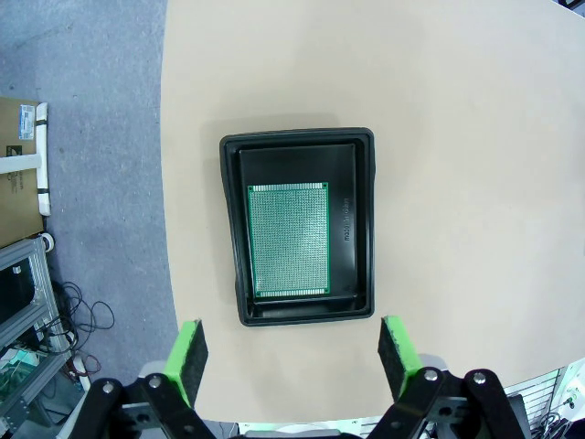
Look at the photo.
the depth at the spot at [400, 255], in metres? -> About 0.344 m.
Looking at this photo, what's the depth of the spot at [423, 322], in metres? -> Around 0.365 m.
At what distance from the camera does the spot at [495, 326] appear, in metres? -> Estimated at 0.375 m.
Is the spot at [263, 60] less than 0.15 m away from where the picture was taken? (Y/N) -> N
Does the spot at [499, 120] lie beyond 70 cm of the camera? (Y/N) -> N
